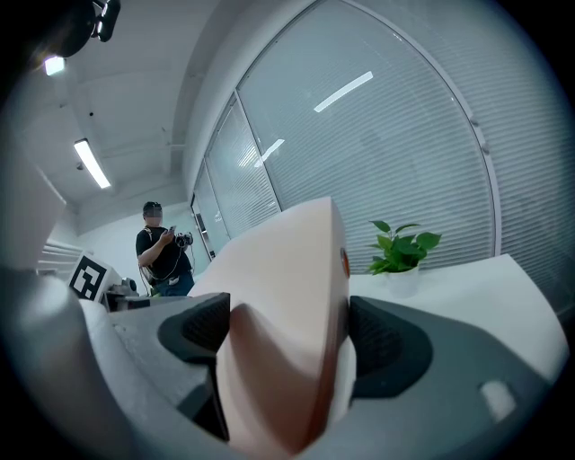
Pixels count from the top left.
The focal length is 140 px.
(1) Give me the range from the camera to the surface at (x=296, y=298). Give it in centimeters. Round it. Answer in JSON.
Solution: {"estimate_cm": 7}
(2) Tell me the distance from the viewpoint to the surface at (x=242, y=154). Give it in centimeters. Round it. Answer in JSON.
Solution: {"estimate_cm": 105}
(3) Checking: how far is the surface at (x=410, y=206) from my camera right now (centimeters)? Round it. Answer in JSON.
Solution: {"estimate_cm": 44}
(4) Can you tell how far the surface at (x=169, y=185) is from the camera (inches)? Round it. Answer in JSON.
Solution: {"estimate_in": 108}
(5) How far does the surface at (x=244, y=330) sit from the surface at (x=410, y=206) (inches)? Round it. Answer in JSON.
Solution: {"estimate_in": 26}
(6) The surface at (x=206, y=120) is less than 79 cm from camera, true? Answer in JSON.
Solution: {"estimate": false}
